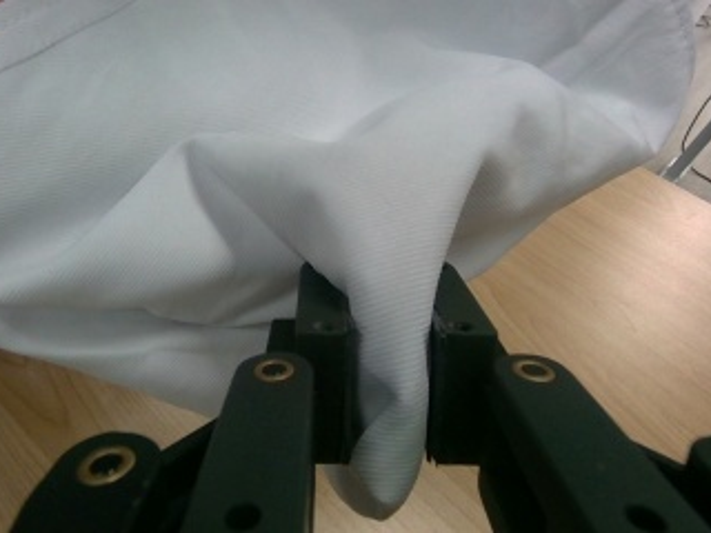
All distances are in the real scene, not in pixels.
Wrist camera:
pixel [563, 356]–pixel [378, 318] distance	25.1 cm
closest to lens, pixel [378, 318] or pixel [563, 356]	Pixel [378, 318]
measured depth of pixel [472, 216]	12.0 cm
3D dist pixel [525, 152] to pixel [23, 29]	11.9 cm
